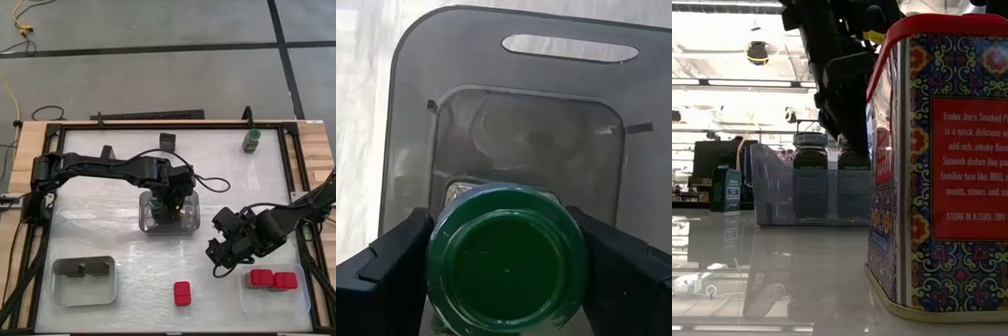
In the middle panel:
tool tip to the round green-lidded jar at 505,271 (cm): 3
